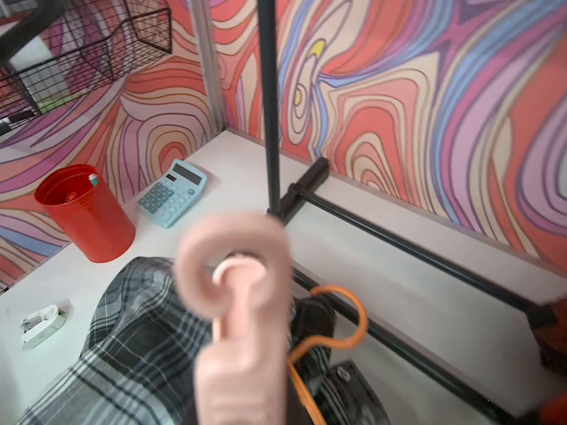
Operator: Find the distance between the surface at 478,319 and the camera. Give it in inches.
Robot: I'd say 16.6 inches.
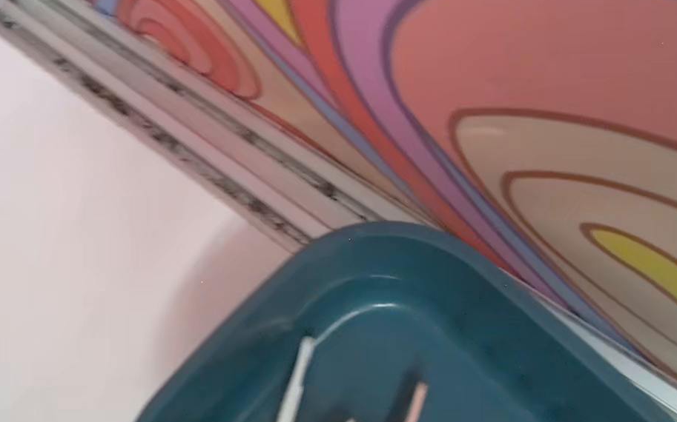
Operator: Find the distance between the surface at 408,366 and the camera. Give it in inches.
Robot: I'd say 9.0 inches.
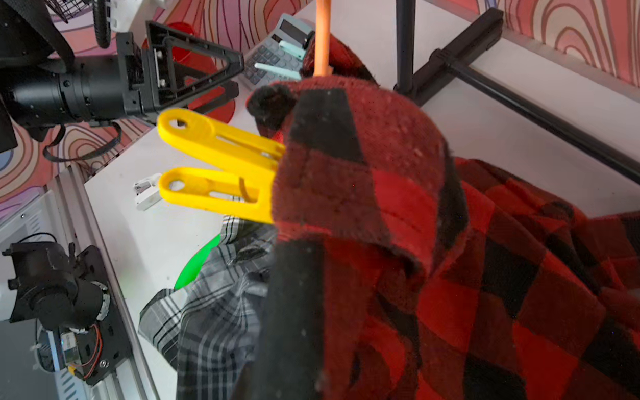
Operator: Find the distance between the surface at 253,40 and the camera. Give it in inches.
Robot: I'd say 29.6 inches.
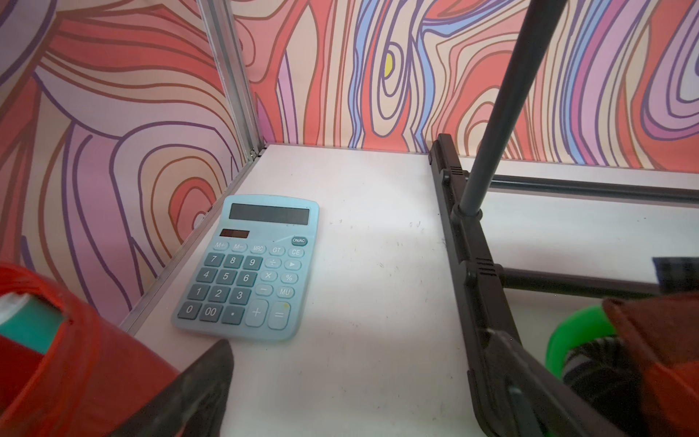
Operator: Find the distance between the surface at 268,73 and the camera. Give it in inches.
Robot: I'd say 17.1 inches.
